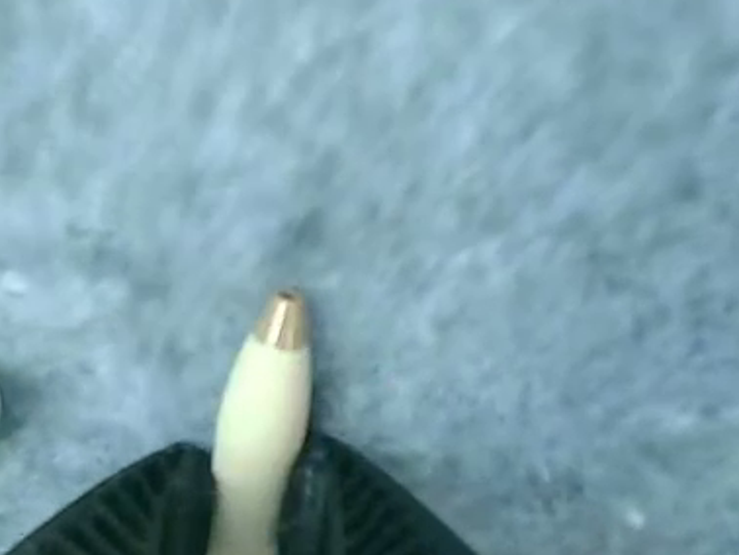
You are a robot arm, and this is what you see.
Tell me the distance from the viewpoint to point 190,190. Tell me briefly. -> The depth of point 190,190 is 0.099 meters.
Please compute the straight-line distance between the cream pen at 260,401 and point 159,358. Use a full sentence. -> A straight line from the cream pen at 260,401 to point 159,358 would be 0.014 meters long.
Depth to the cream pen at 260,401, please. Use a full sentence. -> Judging by eye, the cream pen at 260,401 is 0.106 meters from the camera.
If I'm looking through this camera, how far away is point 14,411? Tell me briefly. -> Point 14,411 appears at a camera distance of 0.109 meters.
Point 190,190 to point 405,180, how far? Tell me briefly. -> Going straight from point 190,190 to point 405,180 covers 0.025 meters.
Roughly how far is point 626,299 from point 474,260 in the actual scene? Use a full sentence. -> Taking depth into account, point 626,299 and point 474,260 are 0.020 meters apart.
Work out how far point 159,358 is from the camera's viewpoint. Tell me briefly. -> The camera sees point 159,358 at a depth of 0.108 meters.
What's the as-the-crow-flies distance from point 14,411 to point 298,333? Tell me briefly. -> Going straight from point 14,411 to point 298,333 covers 0.038 meters.
